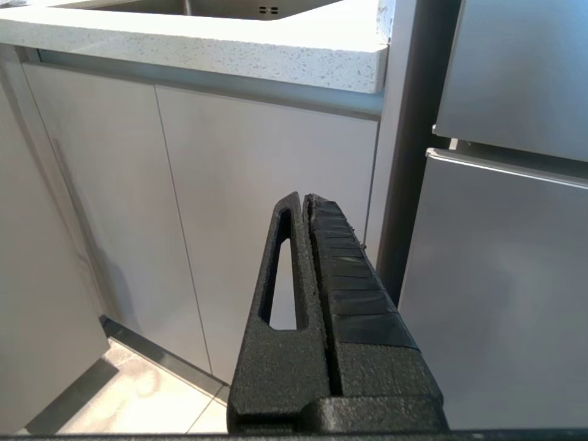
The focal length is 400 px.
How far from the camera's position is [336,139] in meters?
0.443

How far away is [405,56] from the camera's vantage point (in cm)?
37.6

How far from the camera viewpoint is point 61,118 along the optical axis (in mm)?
655

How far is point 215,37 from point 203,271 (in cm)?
40.7

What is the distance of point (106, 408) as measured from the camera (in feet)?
2.978

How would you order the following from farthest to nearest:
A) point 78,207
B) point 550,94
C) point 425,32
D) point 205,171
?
point 78,207 > point 205,171 > point 425,32 > point 550,94

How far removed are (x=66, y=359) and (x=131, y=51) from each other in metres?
0.766

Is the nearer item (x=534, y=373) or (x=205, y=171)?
(x=534, y=373)

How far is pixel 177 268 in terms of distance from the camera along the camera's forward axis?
2.398ft

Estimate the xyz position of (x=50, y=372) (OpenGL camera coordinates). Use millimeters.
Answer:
(-569, -356, -871)

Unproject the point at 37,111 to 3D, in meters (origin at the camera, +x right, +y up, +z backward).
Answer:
(-0.465, 0.198, -0.677)

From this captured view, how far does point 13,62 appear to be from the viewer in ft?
2.093

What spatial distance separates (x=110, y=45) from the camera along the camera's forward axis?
19.51 inches

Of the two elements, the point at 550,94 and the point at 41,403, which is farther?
the point at 41,403

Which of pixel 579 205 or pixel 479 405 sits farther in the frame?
pixel 479 405

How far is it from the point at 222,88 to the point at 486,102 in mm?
307

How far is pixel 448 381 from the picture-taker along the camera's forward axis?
42.3cm

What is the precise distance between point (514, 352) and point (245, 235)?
0.372 meters

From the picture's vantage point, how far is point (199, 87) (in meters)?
0.492

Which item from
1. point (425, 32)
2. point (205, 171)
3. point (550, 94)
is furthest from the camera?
point (205, 171)

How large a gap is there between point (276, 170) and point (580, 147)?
0.315 m

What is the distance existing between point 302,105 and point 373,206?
0.474 feet

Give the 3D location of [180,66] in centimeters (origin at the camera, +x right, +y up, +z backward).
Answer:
(-13.5, 18.2, -45.5)
